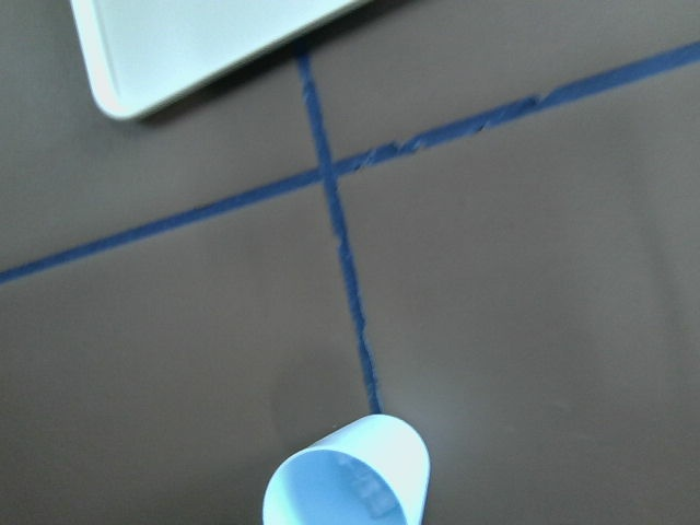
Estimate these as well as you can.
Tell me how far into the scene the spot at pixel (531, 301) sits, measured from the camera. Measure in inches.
11.1
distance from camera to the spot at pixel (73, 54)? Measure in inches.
15.5
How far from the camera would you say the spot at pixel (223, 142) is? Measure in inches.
13.7
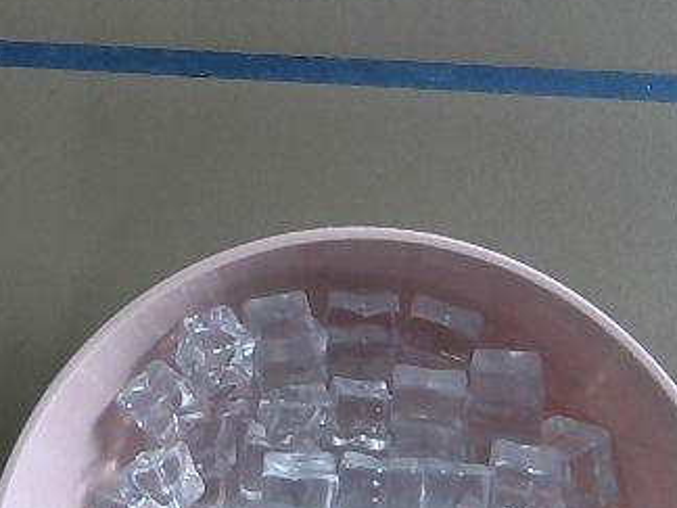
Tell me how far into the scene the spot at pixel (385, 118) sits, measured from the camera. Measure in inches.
14.1
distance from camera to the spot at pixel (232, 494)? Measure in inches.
11.9
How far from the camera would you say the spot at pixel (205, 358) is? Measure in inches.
11.7
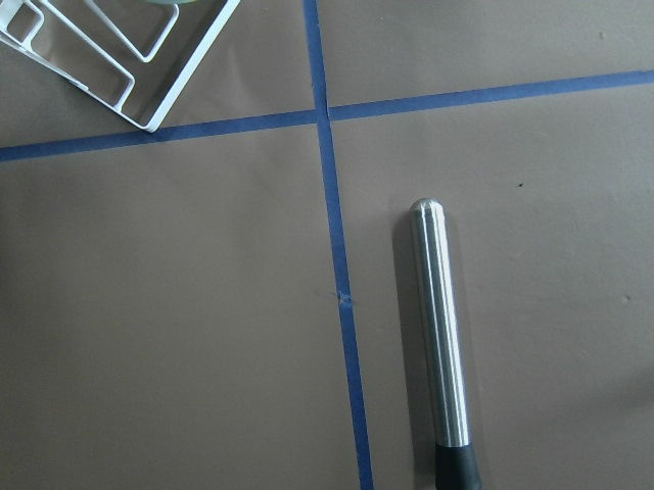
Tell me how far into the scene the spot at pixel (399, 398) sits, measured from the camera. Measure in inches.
13.7
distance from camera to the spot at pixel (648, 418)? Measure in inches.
13.8
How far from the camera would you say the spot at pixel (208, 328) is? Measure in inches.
13.6
